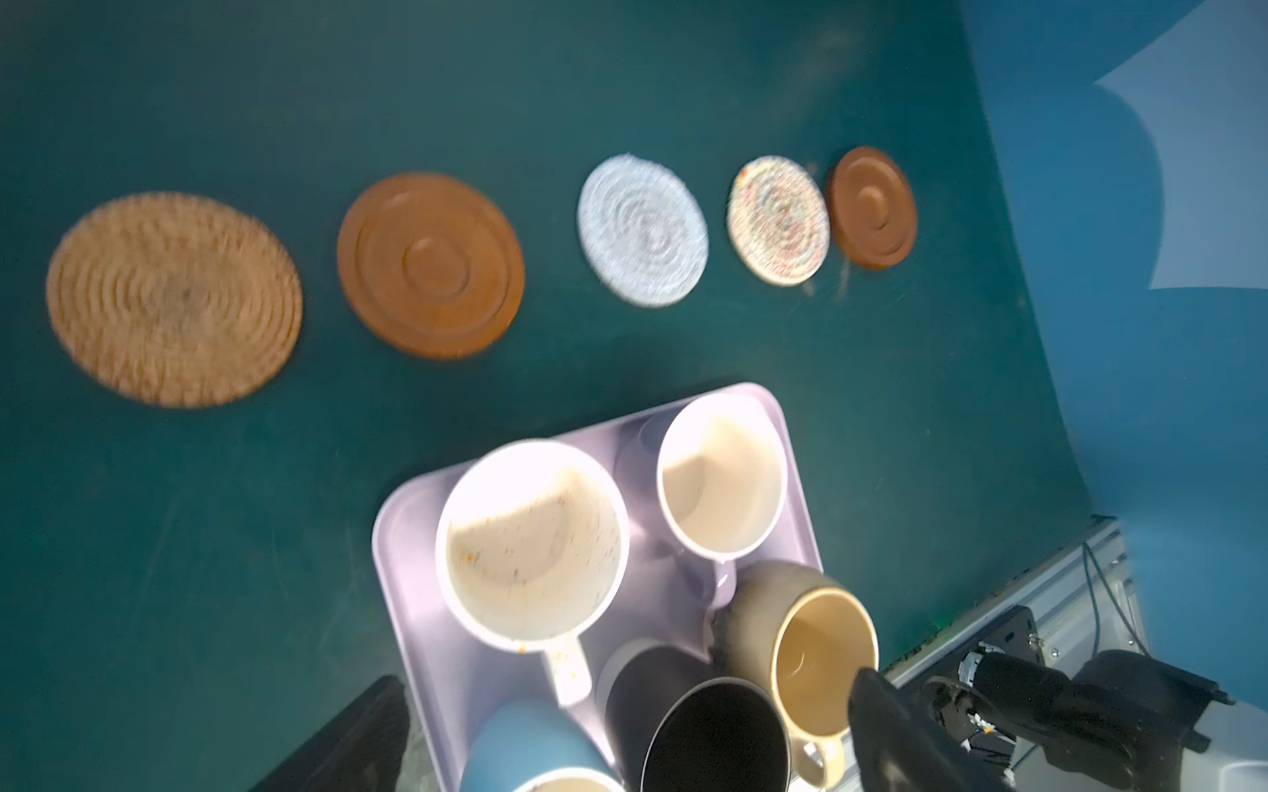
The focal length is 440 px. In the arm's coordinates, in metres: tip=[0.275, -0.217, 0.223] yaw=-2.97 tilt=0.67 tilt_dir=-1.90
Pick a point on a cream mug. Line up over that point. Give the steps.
Cream mug: pixel (790, 598)
Going straight down, the gripper lands at: (508, 550)
Gap right in the image ≈ 0.159 m
Gap up in the image ≈ -0.026 m
Image right, in the arm's axes = (cos(yaw), sin(yaw)) = (cos(-2.97), sin(-2.97)) = (-0.985, -0.171)
Image up, in the arm's axes = (-sin(yaw), cos(yaw)) = (0.171, -0.985)
Move = gap right × image right + gap up × image up = 0.159 × (-0.985, -0.171) + (-0.026) × (0.171, -0.985) = (-0.161, -0.002) m
Goal = tip + move = (0.275, -0.217) + (-0.161, -0.002) = (0.114, -0.219) m
Length of the move = √((-0.161)² + (-0.002)²) = 0.161 m
Lined up before the move (within 0.02 m)? 0.161 ≥ 0.02, so no
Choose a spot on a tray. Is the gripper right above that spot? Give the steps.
Tray: pixel (464, 678)
Going straight down, the gripper lands at: (508, 550)
Gap right in the image ≈ -0.024 m
Gap up in the image ≈ -0.071 m
Image right, in the arm's axes = (cos(yaw), sin(yaw)) = (cos(-2.97), sin(-2.97)) = (-0.985, -0.171)
Image up, in the arm's axes = (-sin(yaw), cos(yaw)) = (0.171, -0.985)
Move = gap right × image right + gap up × image up = -0.024 × (-0.985, -0.171) + (-0.071) × (0.171, -0.985) = (0.011, 0.074) m
Goal = tip + move = (0.275, -0.217) + (0.011, 0.074) = (0.286, -0.143) m
Length of the move = √(0.011² + 0.074²) = 0.075 m
Lined up (within 0.02 m)? 0.075 ≥ 0.02, so no
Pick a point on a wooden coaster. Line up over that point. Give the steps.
Wooden coaster: pixel (174, 295)
Going straight down, the gripper lands at: (508, 550)
Gap right in the image ≈ -0.176 m
Gap up in the image ≈ 0.136 m
Image right, in the arm's axes = (cos(yaw), sin(yaw)) = (cos(-2.97), sin(-2.97)) = (-0.985, -0.171)
Image up, in the arm's axes = (-sin(yaw), cos(yaw)) = (0.171, -0.985)
Move = gap right × image right + gap up × image up = -0.176 × (-0.985, -0.171) + 0.136 × (0.171, -0.985) = (0.197, -0.104) m
Goal = tip + move = (0.275, -0.217) + (0.197, -0.104) = (0.472, -0.321) m
Length of the move = √(0.197² + (-0.104)²) = 0.223 m
Lined up before the move (within 0.02 m)? 0.223 ≥ 0.02, so no
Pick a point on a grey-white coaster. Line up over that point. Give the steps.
Grey-white coaster: pixel (640, 221)
Going straight down, the gripper lands at: (508, 550)
Gap right in the image ≈ 0.092 m
Gap up in the image ≈ 0.225 m
Image right, in the arm's axes = (cos(yaw), sin(yaw)) = (cos(-2.97), sin(-2.97)) = (-0.985, -0.171)
Image up, in the arm's axes = (-sin(yaw), cos(yaw)) = (0.171, -0.985)
Move = gap right × image right + gap up × image up = 0.092 × (-0.985, -0.171) + 0.225 × (0.171, -0.985) = (-0.052, -0.237) m
Goal = tip + move = (0.275, -0.217) + (-0.052, -0.237) = (0.223, -0.454) m
Length of the move = √((-0.052)² + (-0.237)²) = 0.243 m
Lined up before the move (within 0.02 m)? 0.243 ≥ 0.02, so no
